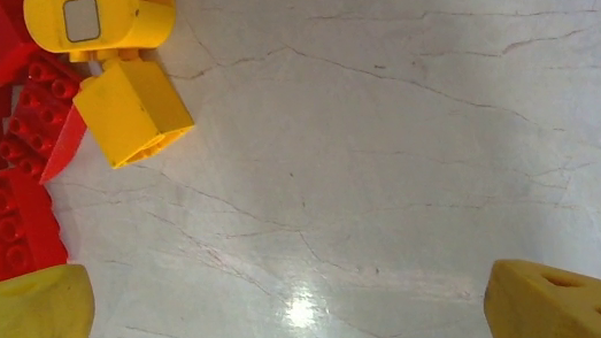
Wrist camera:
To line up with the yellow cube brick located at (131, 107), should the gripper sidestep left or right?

left

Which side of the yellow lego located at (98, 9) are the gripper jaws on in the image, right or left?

right

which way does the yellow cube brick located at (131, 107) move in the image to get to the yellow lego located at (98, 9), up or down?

up

